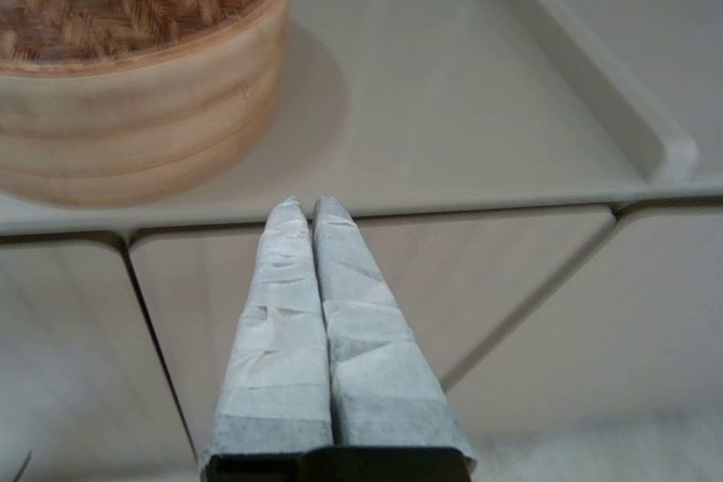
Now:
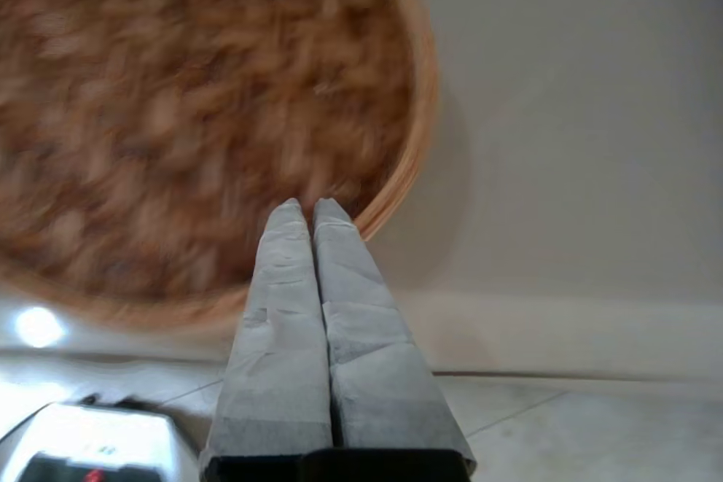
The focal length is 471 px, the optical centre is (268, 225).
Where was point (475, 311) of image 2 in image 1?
[379, 186]
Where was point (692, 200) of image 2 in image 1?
[525, 106]
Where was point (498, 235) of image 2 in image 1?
[387, 136]
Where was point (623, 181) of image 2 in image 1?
[473, 99]
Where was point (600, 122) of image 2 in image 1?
[447, 67]
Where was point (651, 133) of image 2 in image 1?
[485, 71]
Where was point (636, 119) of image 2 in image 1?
[472, 64]
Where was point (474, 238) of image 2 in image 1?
[368, 140]
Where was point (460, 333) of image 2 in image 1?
[370, 202]
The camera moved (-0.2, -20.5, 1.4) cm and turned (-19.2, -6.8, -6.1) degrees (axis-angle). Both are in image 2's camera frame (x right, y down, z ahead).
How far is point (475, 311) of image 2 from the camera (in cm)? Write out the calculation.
Same point in image 1: (379, 186)
Lens distortion: small
Without the rotation = (379, 186) rotated by (19.2, 6.8, 6.1) degrees = (466, 29)
Shift in y = 29 − 311 = -282 px
Pixels from centre = 29 − 225 = -196 px
Depth = (focal length × move down − pixels from centre × move ahead) / shift = (471 × (-20.5) − (-196) × 1.4) / (-282) = (-9655.5 − (-274.4)) / (-282) = -9381.1 / (-282) = 33.3 cm
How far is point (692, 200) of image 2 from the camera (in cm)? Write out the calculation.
Same point in image 1: (525, 106)
Lens distortion: small
Without the rotation = (525, 106) rotated by (19.2, 6.8, 6.1) degrees = (677, -64)
Shift in y = -64 − 200 = -264 px
Pixels from centre = -64 − 225 = -289 px
Depth = (focal length × move down − pixels from centre × move ahead) / shift = (471 × (-20.5) − (-289) × 1.4) / (-264) = (-9655.5 − (-404.6)) / (-264) = -9250.9 / (-264) = 35.0 cm
